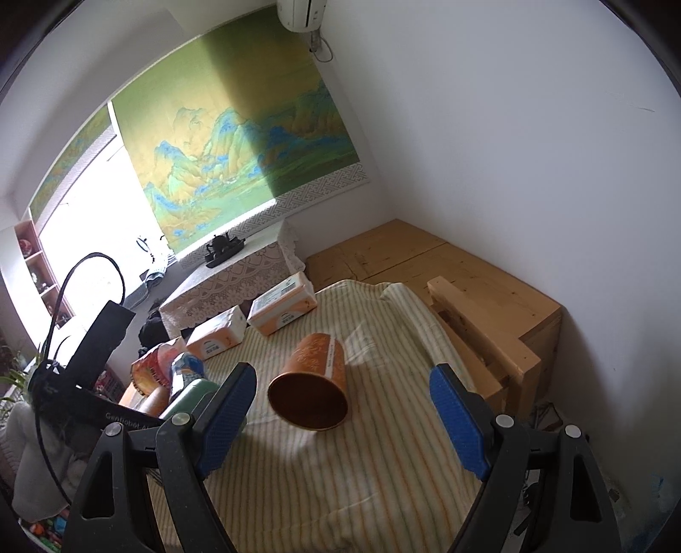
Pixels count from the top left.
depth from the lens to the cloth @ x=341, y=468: 0.183 m
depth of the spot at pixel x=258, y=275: 1.094 m
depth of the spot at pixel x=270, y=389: 0.210 m
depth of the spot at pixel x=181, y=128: 1.270 m
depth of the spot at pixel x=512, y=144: 0.495 m
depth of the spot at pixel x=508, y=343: 0.245 m
